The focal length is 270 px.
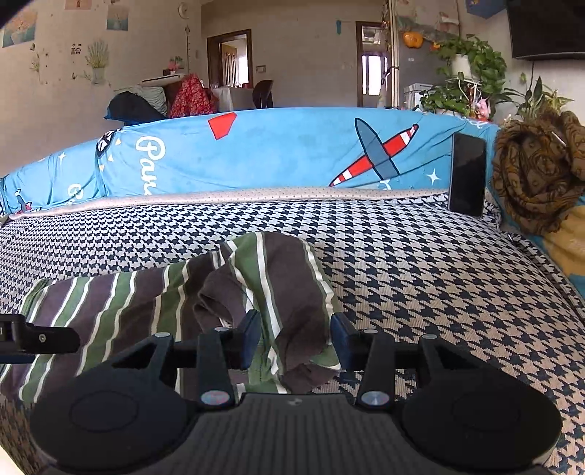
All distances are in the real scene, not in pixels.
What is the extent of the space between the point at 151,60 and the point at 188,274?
3097 mm

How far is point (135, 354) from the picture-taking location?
0.071 m

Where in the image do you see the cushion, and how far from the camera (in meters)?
[439,278], 0.265 meters

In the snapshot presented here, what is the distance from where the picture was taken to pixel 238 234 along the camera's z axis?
380 mm

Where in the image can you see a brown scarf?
(534, 172)

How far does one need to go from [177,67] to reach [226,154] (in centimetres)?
316.2

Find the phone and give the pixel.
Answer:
(468, 172)

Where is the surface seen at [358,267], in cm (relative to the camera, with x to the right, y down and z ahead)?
(7.0, 1.5, 29.4)

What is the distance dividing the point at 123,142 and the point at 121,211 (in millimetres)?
178

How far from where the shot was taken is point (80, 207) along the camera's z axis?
53.8cm

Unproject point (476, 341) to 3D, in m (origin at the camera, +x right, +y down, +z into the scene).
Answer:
(0.156, 0.075, 0.187)

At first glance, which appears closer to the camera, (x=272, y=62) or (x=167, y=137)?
(x=167, y=137)

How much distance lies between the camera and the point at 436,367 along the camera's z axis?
0.065m

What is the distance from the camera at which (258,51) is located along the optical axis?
3.543 m

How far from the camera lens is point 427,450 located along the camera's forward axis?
0.121 feet

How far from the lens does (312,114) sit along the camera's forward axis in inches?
18.42

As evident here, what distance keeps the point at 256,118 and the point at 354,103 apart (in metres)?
3.998

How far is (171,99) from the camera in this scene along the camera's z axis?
5.629 ft

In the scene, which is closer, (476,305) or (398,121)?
(476,305)

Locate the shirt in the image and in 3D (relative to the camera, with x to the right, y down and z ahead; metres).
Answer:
(110, 311), at (-0.197, 0.061, 0.239)

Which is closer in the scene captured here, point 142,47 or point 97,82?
point 97,82
